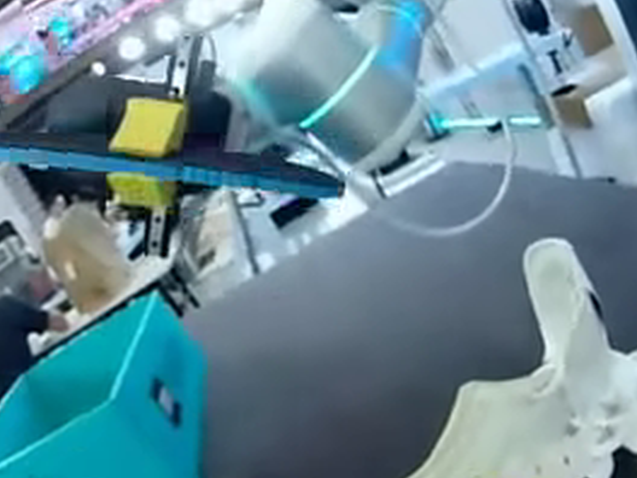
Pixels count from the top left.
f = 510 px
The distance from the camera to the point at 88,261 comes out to 2.01 m.
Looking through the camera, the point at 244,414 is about 0.57 m away.
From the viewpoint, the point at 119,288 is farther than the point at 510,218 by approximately 1.40 m.
